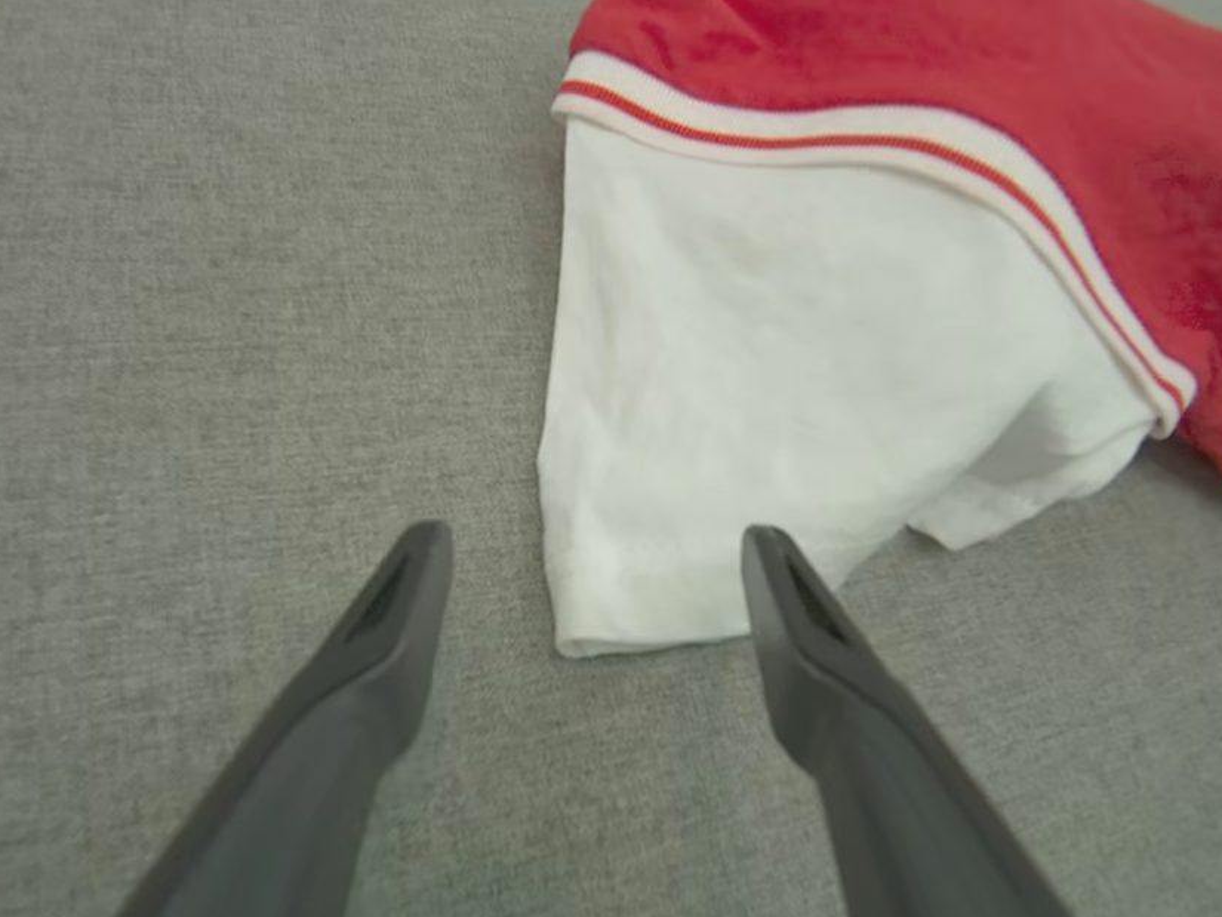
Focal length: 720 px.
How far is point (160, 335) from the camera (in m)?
0.133
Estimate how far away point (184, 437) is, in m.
0.126
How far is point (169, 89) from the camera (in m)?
0.160
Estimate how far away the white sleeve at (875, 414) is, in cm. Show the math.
Real size ≈ 12.3 cm
Edges: (550, 385), (1140, 438)
Apparent size = √((1140 − 550)² + (438 − 385)²) = 592 px
Depth = focal length × real size ÷ apparent size = 720 × 12.3 ÷ 592 = 15.0 cm
